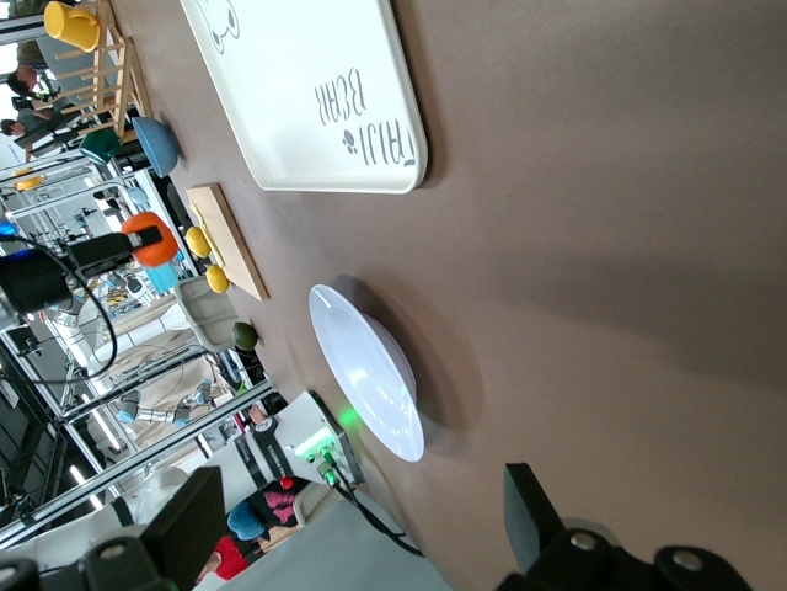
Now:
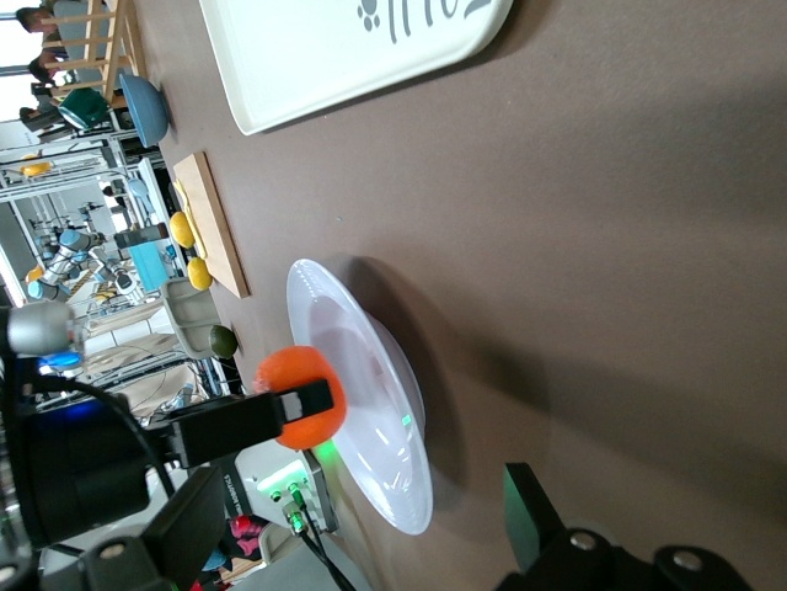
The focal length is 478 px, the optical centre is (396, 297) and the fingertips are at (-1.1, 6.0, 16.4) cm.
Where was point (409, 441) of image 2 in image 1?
[404, 399]
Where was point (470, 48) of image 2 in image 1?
[409, 190]
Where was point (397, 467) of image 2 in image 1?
[400, 418]
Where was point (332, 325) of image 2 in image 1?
[344, 326]
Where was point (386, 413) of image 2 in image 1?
[390, 383]
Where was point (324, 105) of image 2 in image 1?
[324, 189]
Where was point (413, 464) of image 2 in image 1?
[411, 416]
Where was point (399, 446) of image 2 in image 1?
[400, 404]
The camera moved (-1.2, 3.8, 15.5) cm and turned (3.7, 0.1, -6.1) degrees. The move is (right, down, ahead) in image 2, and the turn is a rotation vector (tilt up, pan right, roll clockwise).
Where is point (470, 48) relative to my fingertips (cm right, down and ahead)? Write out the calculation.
Same point in image 1: (409, 190)
Lens distortion: small
Corrected for the turn = (409, 190) rotated by (-3.7, -0.1, 6.1) degrees = (418, 224)
Parallax in y = 224 - 48 = 176 px
Pixels from centre = 224 - 297 = -73 px
Depth = (focal length × move down - pixels from centre × move ahead) / parallax = (478 × 3.8 - (-73) × 15.5) / 176 = (1816.4 - (-1131.5)) / 176 = 2947.9 / 176 = 16.7 cm
Right of the camera = (x - centre x) × depth / focal length = (470 - 396) × 16.7 / 478 = 2.6 cm
Down from the camera = (y - centre y) × depth / focal length = (48 - 297) × 16.7 / 478 = -8.7 cm
From the fingertips = (right, down, depth) - fingertips = (2.6, -8.7, 16.7) - (-1.1, 6.0, 16.4) = (3.7, -14.7, 0.3) cm
Between the fingers? no
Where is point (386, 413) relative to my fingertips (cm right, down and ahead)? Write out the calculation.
Same point in image 1: (390, 383)
Lens distortion: small
Corrected for the turn = (390, 383) rotated by (-3.7, -0.1, 6.1) degrees = (378, 414)
Parallax in x = 378 - 386 = -8 px, too small to triangulate
Depth ≈ 38.6 cm
Right of the camera = (x - centre x) × depth / focal length = (386 - 396) × 38.6 / 478 = -0.8 cm
Down from the camera = (y - centre y) × depth / focal length = (413 - 297) × 38.6 / 478 = 9.4 cm
From the fingertips = (right, down, depth) - fingertips = (-0.8, 9.4, 38.6) - (-1.1, 6.0, 16.4) = (0.3, 3.4, 22.2) cm
Between the fingers? no
